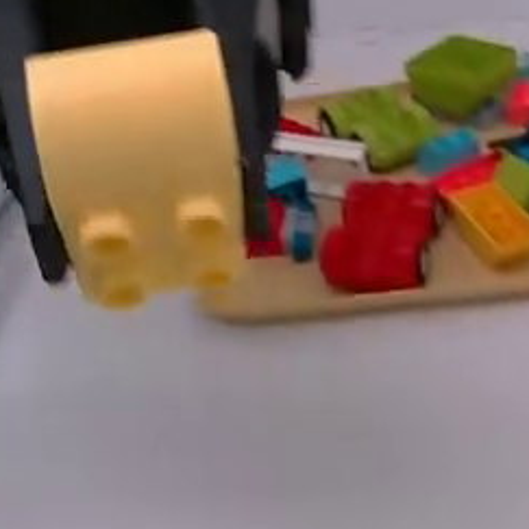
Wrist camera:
(1) The block — how wide is it in reality? No need to be exact. Say it as you would aloud.
Solution: Thirty millimetres.
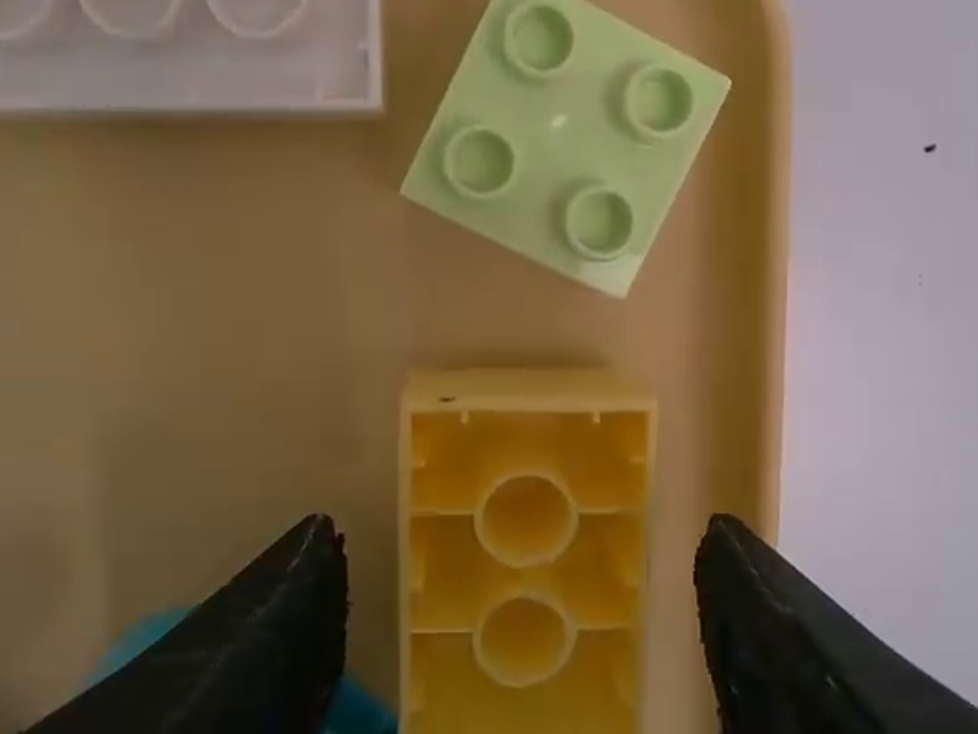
(2) The pale green block at pixel column 567, row 132 — how wide is it in reality? No need to be exact. Say it as you would aloud.
Solution: Thirty-two millimetres.
